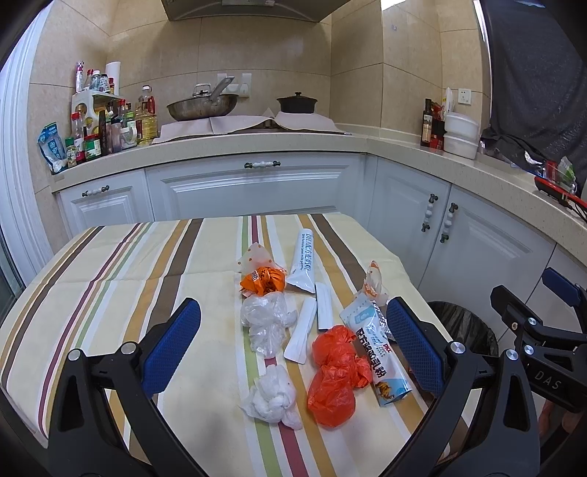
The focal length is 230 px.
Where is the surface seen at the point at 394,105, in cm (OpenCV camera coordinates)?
(45.2, -59.4, 82.5)

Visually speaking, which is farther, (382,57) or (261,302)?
(382,57)

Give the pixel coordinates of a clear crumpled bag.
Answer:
[266, 319]

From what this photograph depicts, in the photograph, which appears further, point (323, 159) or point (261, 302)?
point (323, 159)

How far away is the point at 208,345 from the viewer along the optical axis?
8.63 inches

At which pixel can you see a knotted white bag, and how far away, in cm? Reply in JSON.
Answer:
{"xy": [273, 398], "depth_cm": 14.6}

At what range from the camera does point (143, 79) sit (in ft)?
2.558

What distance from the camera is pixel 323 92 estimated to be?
1.164 meters

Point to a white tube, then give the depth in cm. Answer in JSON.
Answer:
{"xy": [303, 259], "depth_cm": 33.6}

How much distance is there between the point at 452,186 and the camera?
49.3cm

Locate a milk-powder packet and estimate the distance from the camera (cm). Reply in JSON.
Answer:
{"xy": [378, 358], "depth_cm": 18.4}

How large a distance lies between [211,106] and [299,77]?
659 millimetres

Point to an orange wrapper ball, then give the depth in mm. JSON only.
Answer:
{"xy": [264, 281], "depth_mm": 278}

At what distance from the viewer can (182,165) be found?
0.625 m

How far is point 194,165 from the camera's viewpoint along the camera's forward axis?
63.8 cm

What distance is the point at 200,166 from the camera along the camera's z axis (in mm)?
648

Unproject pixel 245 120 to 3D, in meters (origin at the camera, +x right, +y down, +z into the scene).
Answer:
(-0.169, -0.409, 0.705)

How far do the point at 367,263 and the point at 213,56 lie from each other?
1.253 metres

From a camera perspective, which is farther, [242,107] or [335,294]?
[242,107]

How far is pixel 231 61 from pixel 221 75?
135 millimetres

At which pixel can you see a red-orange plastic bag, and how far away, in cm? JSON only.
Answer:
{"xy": [336, 374], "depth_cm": 15.4}

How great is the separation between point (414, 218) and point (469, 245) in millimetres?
223

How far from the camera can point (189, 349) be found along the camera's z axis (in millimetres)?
210
